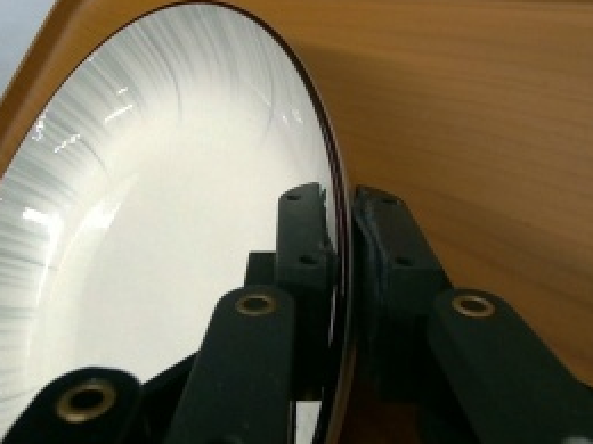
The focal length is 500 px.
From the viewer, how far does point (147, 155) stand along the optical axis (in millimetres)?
192

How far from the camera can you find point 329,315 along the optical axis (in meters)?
0.079

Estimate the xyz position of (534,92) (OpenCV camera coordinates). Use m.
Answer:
(0.059, -0.032, 0.122)

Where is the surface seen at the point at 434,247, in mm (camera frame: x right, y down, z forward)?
(34, 6, 124)

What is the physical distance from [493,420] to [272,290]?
3.5 cm

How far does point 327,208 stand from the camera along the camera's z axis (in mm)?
99

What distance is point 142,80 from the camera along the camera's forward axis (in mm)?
187

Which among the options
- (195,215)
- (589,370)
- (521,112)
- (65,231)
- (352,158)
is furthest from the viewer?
(65,231)

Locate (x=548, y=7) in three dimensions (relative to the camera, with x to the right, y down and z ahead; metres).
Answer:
(0.065, -0.056, 0.127)

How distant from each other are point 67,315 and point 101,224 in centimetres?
3.8

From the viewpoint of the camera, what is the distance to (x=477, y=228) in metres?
0.120

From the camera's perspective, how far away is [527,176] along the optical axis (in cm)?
11.7

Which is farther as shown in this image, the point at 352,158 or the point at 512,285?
the point at 352,158

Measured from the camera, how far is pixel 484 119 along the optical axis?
0.127 meters

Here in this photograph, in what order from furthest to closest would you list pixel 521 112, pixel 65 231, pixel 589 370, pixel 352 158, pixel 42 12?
pixel 42 12 > pixel 65 231 > pixel 352 158 > pixel 521 112 > pixel 589 370

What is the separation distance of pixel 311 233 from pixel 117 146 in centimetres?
13.6

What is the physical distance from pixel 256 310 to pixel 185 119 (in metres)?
0.124

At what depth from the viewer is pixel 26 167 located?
0.664ft

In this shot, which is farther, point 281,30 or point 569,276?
point 281,30

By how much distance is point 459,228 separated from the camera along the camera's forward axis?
0.401 feet

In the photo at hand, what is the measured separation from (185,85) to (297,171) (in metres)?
0.064

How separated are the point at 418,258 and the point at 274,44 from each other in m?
0.072

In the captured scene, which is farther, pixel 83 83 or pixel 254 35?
pixel 83 83
